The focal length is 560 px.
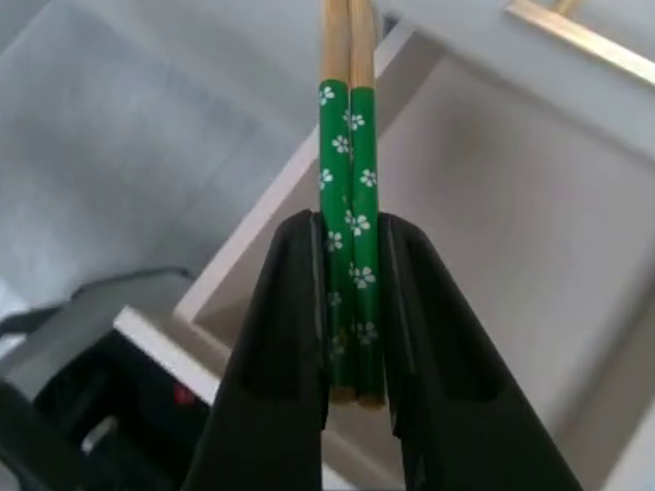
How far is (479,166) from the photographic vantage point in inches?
23.95

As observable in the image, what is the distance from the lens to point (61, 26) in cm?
111.4

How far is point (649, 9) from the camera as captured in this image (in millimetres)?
306

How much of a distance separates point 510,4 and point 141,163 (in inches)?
33.09

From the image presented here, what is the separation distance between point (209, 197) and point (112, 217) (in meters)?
0.198

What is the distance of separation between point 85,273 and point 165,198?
21.2 centimetres

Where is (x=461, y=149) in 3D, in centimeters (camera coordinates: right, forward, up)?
(14.7, 61.5, 10.6)

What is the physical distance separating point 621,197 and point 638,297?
0.106m

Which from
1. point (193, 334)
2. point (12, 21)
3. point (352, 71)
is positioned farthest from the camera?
point (12, 21)

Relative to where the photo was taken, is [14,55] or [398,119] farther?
[14,55]

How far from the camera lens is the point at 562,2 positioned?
1.097 feet

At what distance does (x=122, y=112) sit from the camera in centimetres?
106.9

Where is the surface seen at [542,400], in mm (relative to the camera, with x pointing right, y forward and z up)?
(207, 540, -150)

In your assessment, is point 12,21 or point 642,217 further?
point 12,21

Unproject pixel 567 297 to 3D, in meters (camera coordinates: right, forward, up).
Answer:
(0.240, 0.560, -0.052)

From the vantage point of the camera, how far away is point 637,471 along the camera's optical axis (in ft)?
1.232

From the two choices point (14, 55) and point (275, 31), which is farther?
point (14, 55)

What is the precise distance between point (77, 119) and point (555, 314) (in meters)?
0.955

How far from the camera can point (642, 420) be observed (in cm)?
38.8

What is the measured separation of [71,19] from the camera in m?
1.114

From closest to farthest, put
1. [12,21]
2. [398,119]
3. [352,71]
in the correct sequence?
[352,71]
[398,119]
[12,21]

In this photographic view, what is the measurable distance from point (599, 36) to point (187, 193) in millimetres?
805

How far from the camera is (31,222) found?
1.073m
